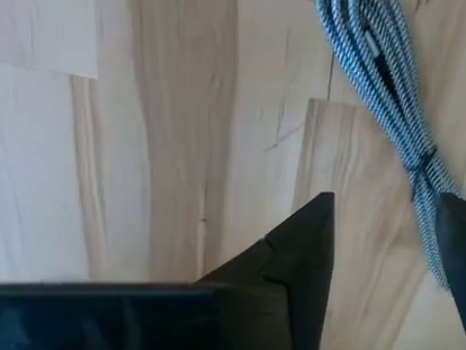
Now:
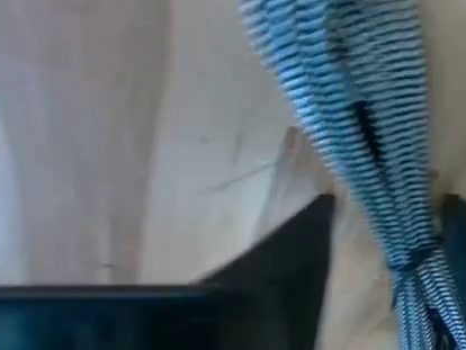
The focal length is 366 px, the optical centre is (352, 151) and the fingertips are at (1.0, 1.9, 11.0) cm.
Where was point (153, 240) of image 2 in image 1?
[232, 195]
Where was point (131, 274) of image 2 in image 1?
[217, 223]
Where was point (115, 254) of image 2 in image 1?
[208, 210]
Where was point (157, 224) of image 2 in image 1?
[234, 183]
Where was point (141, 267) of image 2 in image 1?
[224, 217]
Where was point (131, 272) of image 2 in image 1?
[217, 223]
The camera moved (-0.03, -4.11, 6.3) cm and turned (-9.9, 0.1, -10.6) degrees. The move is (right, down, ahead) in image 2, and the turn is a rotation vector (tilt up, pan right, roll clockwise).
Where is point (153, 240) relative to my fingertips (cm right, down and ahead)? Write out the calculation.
Same point in image 1: (232, 195)
Lens distortion: small
Without the rotation = (232, 195) rotated by (9.9, -0.1, 10.6) degrees = (231, 109)
Disparity in y = 109 − 240 = -131 px
Pixels from centre = 109 − 151 = -42 px
Depth = (focal length × move down − pixels from centre × move ahead) ÷ disparity = (366 × (-4.11) − (-42) × 6.3) ÷ (-131) = (-1504.26 − (-264.6)) ÷ (-131) = -1239.66 ÷ (-131) = 9.5 cm
Right of the camera = (x − centre x) × depth ÷ focal length = (153 − 352) × 9.5 ÷ 366 = -5.2 cm
Down from the camera = (y − centre y) × depth ÷ focal length = (240 − 151) × 9.5 ÷ 366 = 2.3 cm
From the fingertips = (right, down, depth) − fingertips = (-5.2, 2.3, 9.5) − (1.0, 1.9, 11.0) = (-6.2, 0.4, -1.5) cm
Between the fingers? no
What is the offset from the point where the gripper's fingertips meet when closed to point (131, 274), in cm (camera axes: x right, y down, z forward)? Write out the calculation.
Same point in image 1: (217, 223)
Lens distortion: small
Without the rotation = (217, 223) rotated by (9.9, -0.1, 10.6) degrees = (213, 134)
Disparity in y = 134 − 274 = -140 px
Pixels from centre = 134 − 151 = -17 px
Depth = (focal length × move down − pixels from centre × move ahead) ÷ disparity = (366 × (-4.11) − (-17) × 6.3) ÷ (-140) = (-1504.26 − (-107.1)) ÷ (-140) = -1397.16 ÷ (-140) = 10.0 cm
Right of the camera = (x − centre x) × depth ÷ focal length = (131 − 352) × 10.0 ÷ 366 = -6.0 cm
Down from the camera = (y − centre y) × depth ÷ focal length = (274 − 151) × 10.0 ÷ 366 = 3.4 cm
From the fingertips = (right, down, depth) − fingertips = (-6.0, 3.4, 10.0) − (1.0, 1.9, 11.0) = (-7.0, 1.5, -1.0) cm
Between the fingers? no
